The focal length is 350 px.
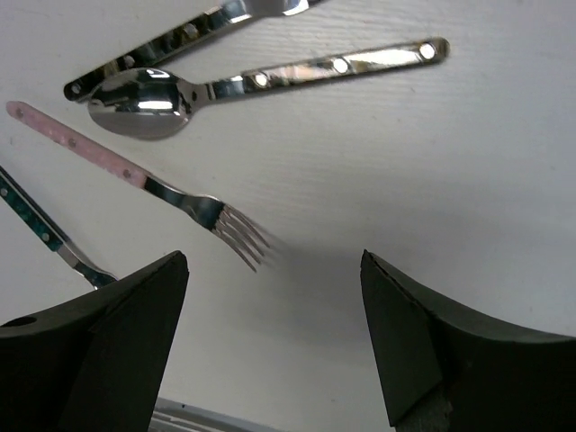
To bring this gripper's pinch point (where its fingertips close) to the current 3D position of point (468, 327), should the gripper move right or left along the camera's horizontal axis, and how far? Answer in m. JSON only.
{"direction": "right", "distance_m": 0.044}

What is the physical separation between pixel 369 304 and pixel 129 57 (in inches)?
8.14

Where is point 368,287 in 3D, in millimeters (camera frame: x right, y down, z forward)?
(31, 25, 136)

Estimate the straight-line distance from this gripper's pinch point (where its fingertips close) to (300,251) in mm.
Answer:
92

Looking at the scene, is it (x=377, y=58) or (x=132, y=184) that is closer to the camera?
(x=377, y=58)

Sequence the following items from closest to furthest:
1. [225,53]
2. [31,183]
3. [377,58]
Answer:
1. [377,58]
2. [225,53]
3. [31,183]

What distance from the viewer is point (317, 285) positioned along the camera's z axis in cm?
24.4

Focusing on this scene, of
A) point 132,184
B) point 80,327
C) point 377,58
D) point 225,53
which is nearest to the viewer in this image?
point 80,327

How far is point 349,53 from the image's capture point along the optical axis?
0.653 ft

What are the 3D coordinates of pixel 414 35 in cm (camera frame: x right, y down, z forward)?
(7.0, -10.3, 19.4)

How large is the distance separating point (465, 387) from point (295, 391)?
23.2cm

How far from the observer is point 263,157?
0.229m

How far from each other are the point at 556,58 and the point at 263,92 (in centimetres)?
16.1

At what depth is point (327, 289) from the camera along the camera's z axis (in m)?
0.243

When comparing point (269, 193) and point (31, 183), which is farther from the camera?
point (31, 183)

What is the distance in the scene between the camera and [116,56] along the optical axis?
0.230 metres

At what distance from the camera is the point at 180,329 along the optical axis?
0.277 m

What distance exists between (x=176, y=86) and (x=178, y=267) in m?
0.129

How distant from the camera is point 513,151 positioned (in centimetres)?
19.8

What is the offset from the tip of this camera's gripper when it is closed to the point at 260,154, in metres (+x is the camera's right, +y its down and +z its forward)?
(-0.012, -0.060, 0.079)

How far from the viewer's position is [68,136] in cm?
24.4

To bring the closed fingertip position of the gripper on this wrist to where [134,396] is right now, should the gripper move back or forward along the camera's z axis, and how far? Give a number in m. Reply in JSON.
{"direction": "back", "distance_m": 0.051}

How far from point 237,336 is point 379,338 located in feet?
0.557

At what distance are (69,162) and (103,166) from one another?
3.8 cm

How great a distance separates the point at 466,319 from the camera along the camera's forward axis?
0.079 metres

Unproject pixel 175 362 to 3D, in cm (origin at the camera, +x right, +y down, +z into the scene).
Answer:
(-9.3, 11.5, 28.7)

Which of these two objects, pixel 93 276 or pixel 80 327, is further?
pixel 93 276
